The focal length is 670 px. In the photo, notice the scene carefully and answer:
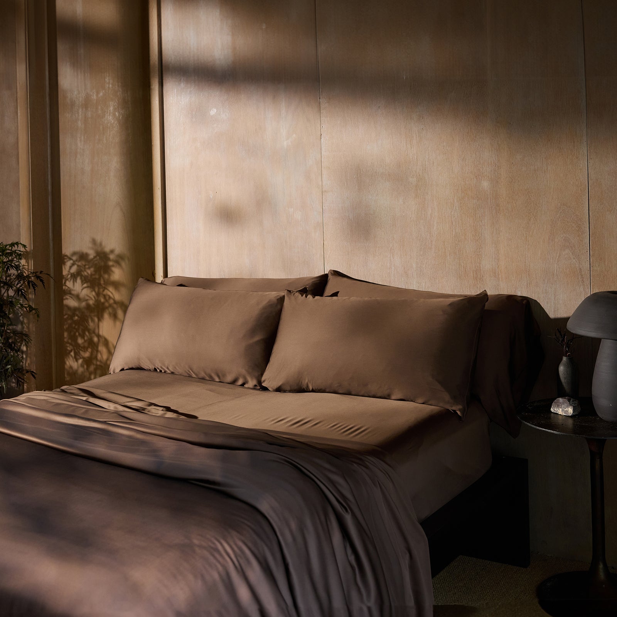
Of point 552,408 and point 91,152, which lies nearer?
point 552,408

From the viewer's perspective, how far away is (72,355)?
3826mm

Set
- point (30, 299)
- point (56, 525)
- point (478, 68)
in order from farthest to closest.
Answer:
point (30, 299) > point (478, 68) > point (56, 525)

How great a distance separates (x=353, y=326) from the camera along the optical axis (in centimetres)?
264

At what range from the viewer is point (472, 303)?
2.55 metres

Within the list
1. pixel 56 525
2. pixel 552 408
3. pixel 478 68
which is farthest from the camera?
pixel 478 68

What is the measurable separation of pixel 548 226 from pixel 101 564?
2149mm

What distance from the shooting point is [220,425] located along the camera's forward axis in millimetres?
2090

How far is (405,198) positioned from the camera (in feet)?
10.1

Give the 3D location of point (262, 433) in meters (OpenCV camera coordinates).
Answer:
(-0.14, 0.37, 2.00)

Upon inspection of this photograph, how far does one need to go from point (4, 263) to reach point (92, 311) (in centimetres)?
61

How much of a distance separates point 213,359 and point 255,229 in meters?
0.92

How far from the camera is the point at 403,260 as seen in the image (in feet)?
10.1

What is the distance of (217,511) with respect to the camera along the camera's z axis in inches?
60.9

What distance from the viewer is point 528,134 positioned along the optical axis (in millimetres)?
2762

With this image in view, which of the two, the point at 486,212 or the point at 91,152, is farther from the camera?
the point at 91,152

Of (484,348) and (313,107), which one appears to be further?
(313,107)

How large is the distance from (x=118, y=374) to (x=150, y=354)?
175 millimetres

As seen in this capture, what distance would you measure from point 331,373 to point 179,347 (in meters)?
0.82

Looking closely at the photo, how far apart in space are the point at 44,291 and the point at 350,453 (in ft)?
7.93

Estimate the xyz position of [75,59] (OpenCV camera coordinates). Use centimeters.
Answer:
(-131, -140, 376)

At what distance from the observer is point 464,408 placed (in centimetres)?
241

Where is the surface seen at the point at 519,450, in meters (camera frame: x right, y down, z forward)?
(0.89, 0.60, 2.83)
